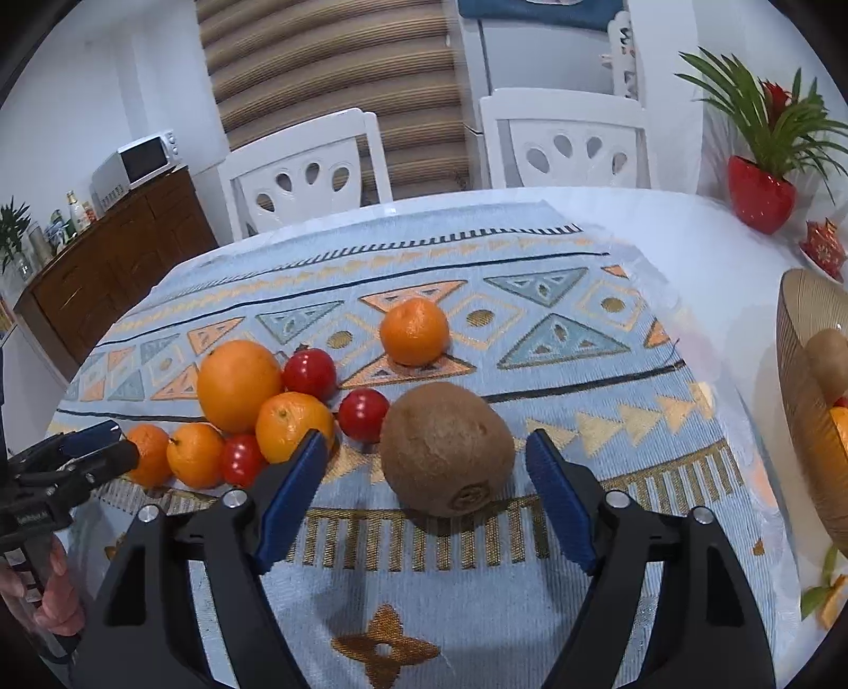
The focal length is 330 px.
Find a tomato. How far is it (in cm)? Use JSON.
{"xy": [362, 414], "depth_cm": 15.9}
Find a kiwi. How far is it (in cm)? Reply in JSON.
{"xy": [445, 448], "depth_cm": 11.4}
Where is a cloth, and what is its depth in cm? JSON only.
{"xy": [529, 609], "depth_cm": 9.7}
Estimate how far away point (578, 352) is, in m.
0.188
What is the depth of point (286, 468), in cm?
8.8
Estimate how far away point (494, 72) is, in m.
0.719
